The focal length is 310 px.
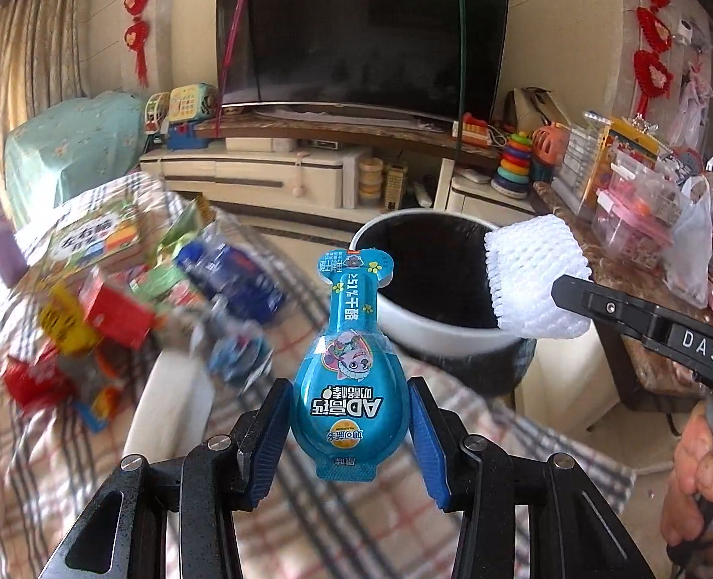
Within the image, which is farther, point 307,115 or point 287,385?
point 307,115

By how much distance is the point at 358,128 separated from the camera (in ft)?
3.388

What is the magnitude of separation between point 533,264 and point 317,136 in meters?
1.080

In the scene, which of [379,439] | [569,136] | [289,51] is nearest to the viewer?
[379,439]

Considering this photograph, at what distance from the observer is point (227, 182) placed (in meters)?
1.240

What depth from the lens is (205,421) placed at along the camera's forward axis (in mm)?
163

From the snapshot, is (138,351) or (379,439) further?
(138,351)

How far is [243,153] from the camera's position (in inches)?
46.05

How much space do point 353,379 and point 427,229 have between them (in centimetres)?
29.5

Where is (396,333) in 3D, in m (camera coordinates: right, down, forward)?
(0.031, 0.034, 0.239)

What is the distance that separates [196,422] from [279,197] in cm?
119.1

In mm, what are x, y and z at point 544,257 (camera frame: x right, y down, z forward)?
(110, -20, 157)

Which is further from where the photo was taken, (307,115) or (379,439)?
(307,115)

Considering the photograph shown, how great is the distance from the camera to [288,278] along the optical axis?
279 millimetres

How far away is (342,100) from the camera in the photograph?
1109 mm

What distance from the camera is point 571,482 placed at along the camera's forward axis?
0.052 meters

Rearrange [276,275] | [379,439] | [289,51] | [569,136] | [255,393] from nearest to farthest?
[379,439]
[255,393]
[276,275]
[569,136]
[289,51]

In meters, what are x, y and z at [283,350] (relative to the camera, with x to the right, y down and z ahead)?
(-0.055, 0.046, 0.227)

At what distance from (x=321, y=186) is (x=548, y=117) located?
98.9cm

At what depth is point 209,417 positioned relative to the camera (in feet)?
0.578

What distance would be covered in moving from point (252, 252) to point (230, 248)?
0.242ft

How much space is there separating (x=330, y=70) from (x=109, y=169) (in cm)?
120.6

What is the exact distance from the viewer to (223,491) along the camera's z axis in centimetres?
6.0
